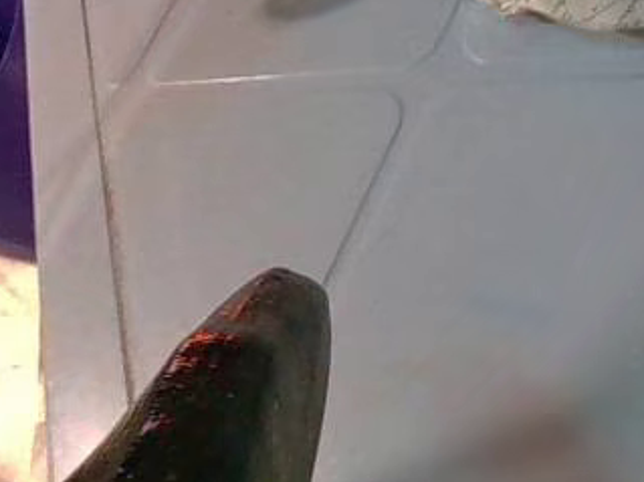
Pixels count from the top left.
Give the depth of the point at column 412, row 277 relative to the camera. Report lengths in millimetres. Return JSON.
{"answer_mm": 165}
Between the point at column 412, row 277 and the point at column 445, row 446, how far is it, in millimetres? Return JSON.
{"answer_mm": 39}
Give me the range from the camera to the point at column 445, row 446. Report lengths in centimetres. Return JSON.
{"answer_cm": 13.6}
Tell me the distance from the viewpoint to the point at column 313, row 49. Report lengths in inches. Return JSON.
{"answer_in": 8.6}
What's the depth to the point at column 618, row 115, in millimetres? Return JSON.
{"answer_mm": 152}
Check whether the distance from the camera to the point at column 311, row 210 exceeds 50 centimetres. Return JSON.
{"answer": false}
